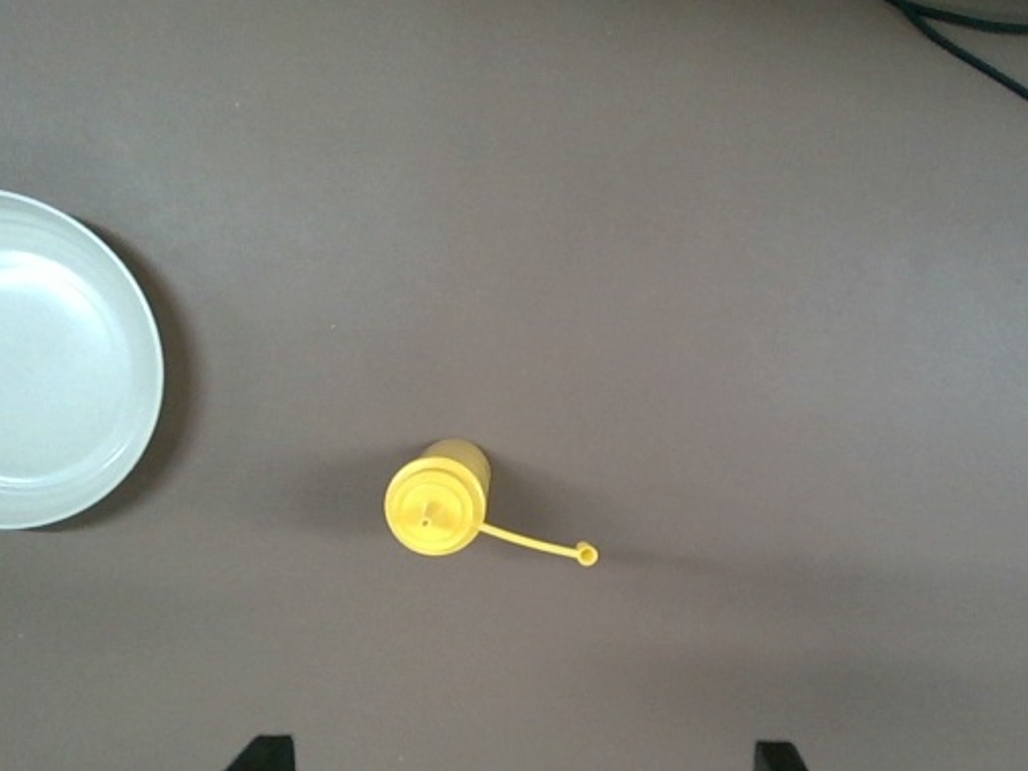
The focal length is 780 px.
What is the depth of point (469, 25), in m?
0.471
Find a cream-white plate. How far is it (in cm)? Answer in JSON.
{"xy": [45, 340], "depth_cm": 47.3}
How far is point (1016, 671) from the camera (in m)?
0.555
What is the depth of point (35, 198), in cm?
46.7
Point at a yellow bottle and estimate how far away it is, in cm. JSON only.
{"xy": [437, 499], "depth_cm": 35.8}
